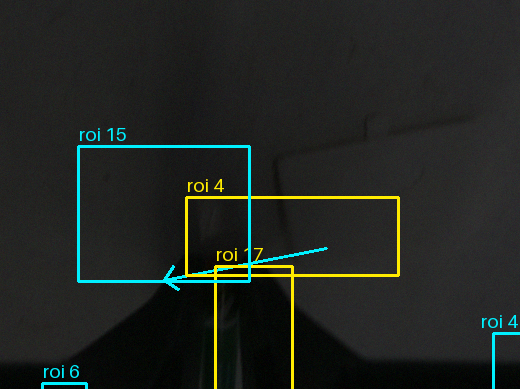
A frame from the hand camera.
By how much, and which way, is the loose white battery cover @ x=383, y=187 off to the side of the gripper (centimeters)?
4 to the right
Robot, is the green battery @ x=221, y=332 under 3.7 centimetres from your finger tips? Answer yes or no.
yes
